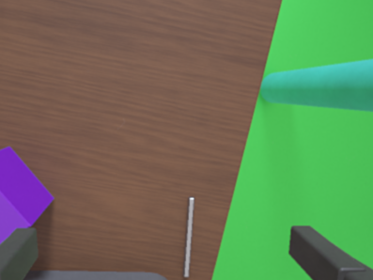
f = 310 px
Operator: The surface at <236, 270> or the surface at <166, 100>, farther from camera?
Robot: The surface at <236, 270>.
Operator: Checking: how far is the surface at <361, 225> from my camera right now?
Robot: Around 110.4 cm.
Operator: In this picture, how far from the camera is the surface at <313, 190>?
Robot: Around 105.9 cm.
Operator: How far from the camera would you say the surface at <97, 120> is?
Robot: Around 23.5 cm.
